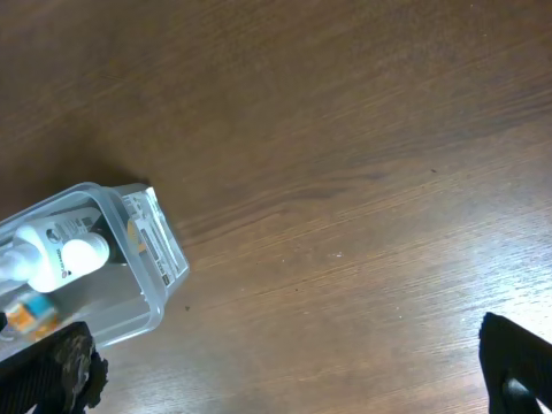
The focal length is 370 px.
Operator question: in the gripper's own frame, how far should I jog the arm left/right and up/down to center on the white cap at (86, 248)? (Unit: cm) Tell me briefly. The gripper should go 14.3 cm left and 7.7 cm down.
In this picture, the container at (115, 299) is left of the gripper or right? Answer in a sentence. Aligning the TCP with the container at (115, 299) requires a shift to the left.
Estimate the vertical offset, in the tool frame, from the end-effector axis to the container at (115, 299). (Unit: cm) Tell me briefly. Shift 20.5 cm down.
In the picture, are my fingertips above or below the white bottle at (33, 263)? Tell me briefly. The fingertips appear below the white bottle at (33, 263) in the picture.
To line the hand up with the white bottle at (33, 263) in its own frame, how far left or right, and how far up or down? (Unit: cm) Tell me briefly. Move 19.5 cm left and 9.8 cm down.
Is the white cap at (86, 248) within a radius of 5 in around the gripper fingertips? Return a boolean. False
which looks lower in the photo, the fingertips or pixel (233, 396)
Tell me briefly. Pixel (233, 396) is lower in the photo.
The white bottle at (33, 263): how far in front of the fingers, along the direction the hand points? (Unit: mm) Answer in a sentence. The fingertips would draw level with the white bottle at (33, 263) after a forward move of 182 mm.
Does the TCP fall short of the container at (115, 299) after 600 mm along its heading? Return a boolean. False
